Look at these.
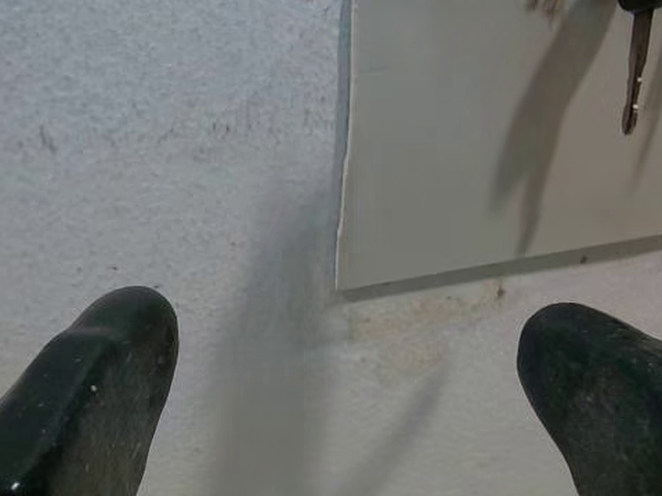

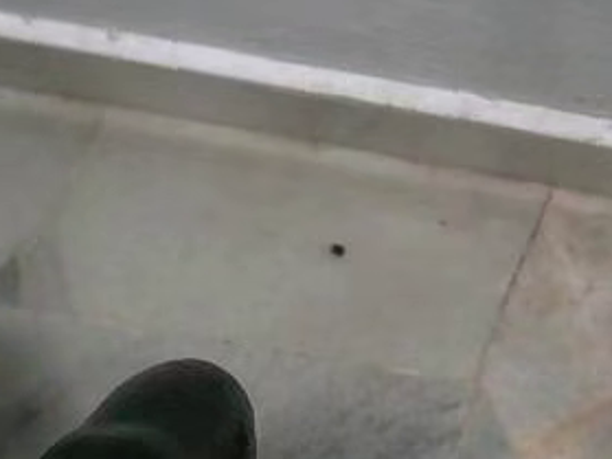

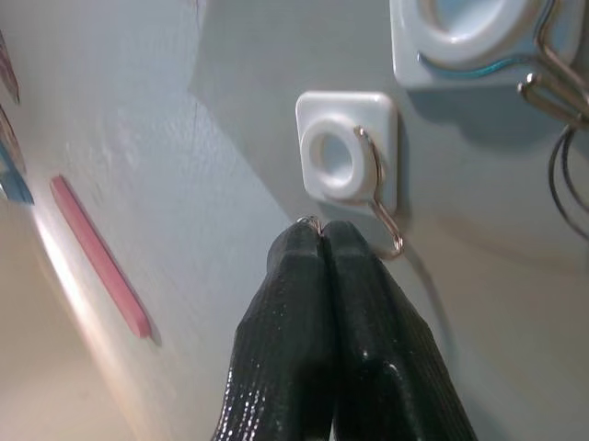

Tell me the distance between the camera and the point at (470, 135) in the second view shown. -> Around 67.5cm.
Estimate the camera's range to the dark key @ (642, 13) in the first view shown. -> Around 23.5cm.
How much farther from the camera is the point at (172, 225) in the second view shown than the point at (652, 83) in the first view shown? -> 47.3cm.
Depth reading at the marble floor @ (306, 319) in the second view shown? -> Around 70.4cm.
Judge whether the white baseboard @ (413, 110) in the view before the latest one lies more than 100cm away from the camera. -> No.
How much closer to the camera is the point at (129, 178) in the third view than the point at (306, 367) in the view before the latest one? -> 37.0cm.
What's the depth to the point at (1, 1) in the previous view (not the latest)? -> Around 70.5cm.
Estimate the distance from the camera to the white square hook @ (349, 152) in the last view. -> Around 12.0cm.
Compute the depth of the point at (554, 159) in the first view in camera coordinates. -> Around 26.2cm.
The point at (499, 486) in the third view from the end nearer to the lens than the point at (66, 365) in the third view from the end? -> No.
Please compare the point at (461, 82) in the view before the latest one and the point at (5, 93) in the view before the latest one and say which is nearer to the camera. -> The point at (461, 82) in the view before the latest one.
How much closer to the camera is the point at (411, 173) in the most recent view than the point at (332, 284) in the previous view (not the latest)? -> 60.0cm.
